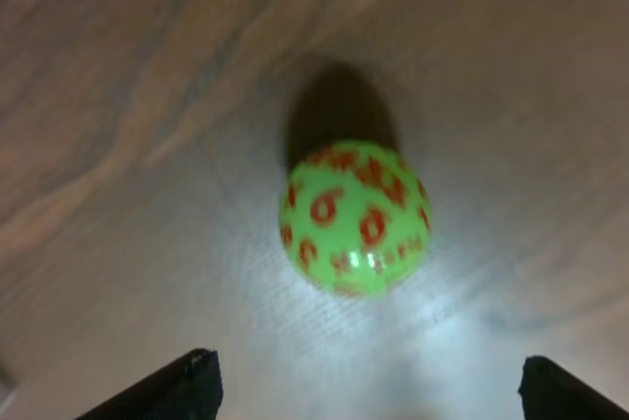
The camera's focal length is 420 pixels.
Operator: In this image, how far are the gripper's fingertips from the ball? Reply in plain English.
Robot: 73 millimetres from the fingertips.
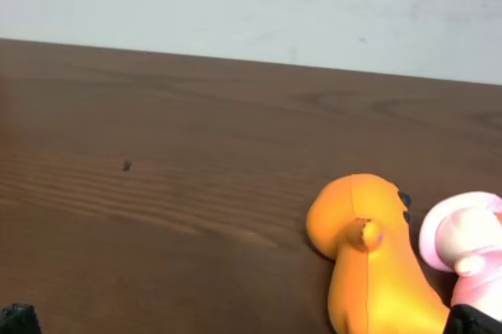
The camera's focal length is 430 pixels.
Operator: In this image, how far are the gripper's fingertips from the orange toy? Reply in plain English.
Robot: 157 millimetres from the fingertips.
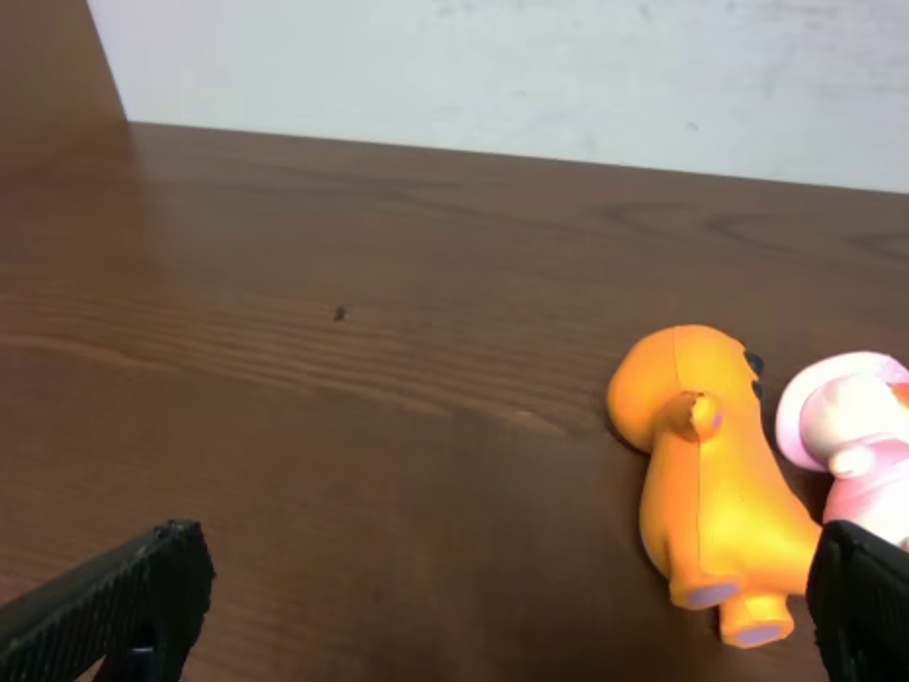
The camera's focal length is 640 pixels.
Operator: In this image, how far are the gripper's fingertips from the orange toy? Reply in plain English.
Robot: 156 millimetres from the fingertips.
